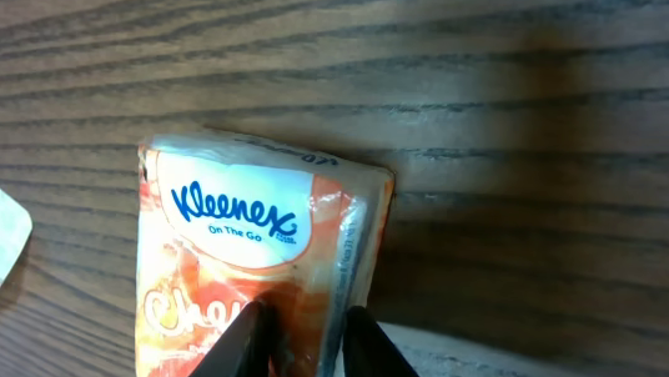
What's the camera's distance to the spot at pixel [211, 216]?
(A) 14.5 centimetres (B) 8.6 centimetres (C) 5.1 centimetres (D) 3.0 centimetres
B
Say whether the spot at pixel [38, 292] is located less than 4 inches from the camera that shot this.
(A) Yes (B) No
B
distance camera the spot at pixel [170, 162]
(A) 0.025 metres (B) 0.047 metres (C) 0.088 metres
C
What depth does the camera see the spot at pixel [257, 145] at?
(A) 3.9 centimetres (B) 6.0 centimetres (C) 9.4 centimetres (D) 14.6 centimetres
C
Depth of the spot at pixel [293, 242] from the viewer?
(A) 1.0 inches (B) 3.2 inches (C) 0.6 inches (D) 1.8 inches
B
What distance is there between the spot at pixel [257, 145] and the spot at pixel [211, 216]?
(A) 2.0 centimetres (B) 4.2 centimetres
A
